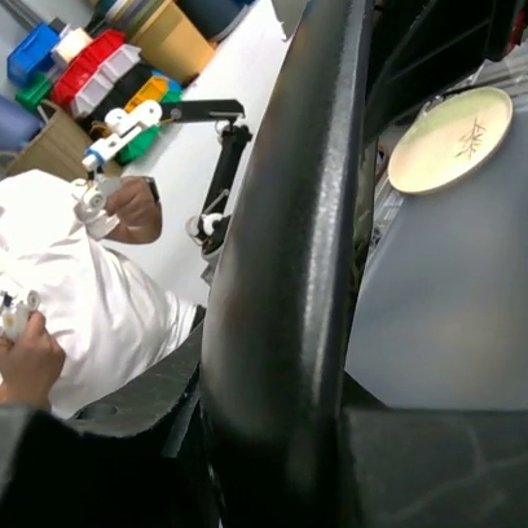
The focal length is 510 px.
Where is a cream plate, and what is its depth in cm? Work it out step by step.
Location: (451, 139)
Edge pixels: (390, 179), (510, 101)
Apparent size = √((510 - 390)² + (179 - 101)²) = 143 px
Actual size ≈ 20.9 cm
Depth = focal length × actual size / apparent size = 510 × 20.9 / 143 = 74.5 cm
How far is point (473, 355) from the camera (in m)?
0.533
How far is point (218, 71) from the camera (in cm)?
225.2
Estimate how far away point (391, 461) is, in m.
0.031
